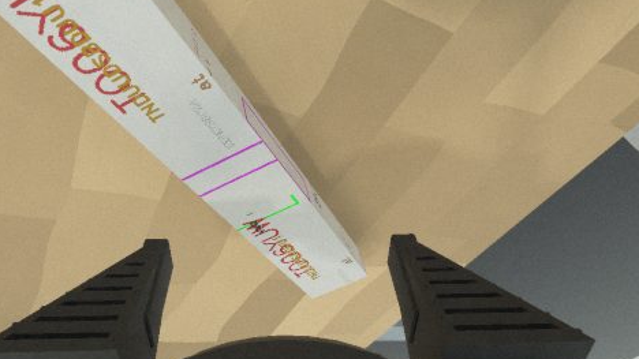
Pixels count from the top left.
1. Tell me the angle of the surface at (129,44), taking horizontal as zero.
~0°
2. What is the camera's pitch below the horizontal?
~38°
